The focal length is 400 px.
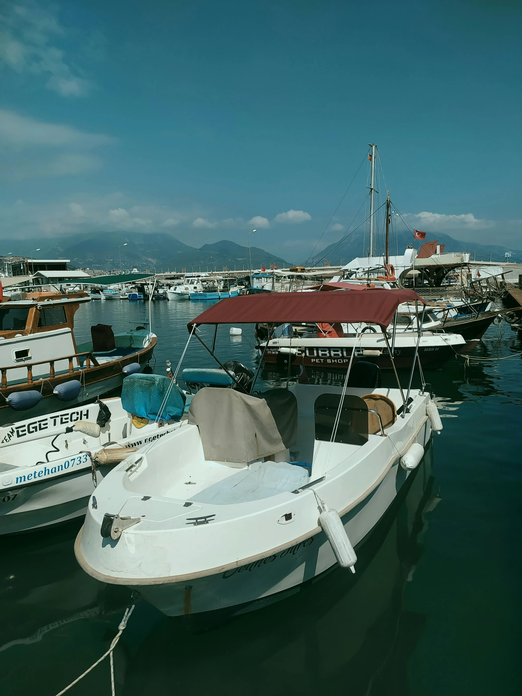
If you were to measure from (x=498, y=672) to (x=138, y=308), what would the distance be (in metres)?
58.9

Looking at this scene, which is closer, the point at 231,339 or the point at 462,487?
the point at 462,487

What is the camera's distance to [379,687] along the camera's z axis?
3508mm

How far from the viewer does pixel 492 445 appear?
28.1 ft

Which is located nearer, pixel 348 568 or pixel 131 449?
pixel 348 568

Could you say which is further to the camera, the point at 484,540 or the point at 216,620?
the point at 484,540

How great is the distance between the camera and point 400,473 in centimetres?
590

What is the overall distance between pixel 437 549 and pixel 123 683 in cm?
397

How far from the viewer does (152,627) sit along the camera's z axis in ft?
13.5

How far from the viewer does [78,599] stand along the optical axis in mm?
4684

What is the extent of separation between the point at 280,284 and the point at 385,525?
1613 inches

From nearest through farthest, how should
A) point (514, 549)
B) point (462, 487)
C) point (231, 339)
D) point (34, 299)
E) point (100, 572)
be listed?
point (100, 572)
point (514, 549)
point (462, 487)
point (34, 299)
point (231, 339)

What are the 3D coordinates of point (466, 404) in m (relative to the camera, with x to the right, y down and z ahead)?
(5.89, 1.62, 11.55)

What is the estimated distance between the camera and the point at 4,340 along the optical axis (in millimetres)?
11062

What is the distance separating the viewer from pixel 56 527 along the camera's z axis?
19.9 feet

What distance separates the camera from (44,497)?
571cm

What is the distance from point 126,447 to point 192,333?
2.05 meters

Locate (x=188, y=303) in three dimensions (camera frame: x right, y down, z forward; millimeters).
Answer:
(-11450, -6979, 63844)

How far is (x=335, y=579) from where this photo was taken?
15.2 feet

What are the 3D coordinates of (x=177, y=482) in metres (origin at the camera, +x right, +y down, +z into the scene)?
(-1.06, 1.70, 5.09)

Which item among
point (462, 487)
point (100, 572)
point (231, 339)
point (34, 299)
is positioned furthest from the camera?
point (231, 339)

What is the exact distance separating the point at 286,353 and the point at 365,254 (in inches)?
1300

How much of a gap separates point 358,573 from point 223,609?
1.84 meters
